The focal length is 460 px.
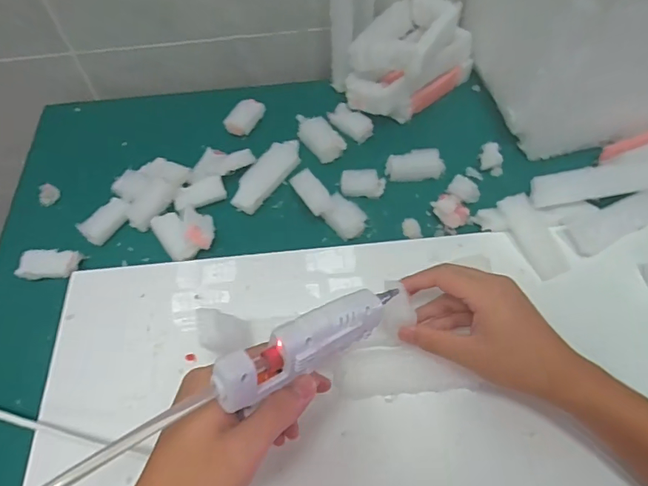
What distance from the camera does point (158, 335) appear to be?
0.422 meters

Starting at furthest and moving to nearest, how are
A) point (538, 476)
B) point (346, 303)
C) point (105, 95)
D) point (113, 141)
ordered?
1. point (105, 95)
2. point (113, 141)
3. point (538, 476)
4. point (346, 303)

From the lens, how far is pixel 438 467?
1.224 feet

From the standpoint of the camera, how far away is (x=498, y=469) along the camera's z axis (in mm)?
366

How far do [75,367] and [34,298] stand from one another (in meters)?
0.097

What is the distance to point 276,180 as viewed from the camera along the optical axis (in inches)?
20.49

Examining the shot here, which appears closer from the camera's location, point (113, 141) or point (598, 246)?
point (598, 246)

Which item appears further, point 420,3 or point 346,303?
point 420,3

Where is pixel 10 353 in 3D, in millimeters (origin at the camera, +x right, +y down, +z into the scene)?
(-289, 102, 429)

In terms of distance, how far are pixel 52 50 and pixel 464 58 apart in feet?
1.721

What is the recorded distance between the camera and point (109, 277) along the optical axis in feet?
1.488

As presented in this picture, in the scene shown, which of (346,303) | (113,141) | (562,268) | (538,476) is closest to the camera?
(346,303)

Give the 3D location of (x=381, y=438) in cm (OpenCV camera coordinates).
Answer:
(4.7, 15.9, 37.8)

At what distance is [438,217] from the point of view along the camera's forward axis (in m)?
0.488

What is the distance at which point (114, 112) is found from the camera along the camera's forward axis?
0.594 metres

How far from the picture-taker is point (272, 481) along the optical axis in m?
0.354

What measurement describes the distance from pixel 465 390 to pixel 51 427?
34.3cm

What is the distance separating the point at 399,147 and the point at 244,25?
0.266m

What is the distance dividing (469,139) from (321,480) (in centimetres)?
39.7

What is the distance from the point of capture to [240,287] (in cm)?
44.5

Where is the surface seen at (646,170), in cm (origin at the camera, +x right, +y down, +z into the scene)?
(33.4, -7.6, 48.0)

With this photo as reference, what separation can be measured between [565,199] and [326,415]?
320mm

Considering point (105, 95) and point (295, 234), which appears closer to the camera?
point (295, 234)
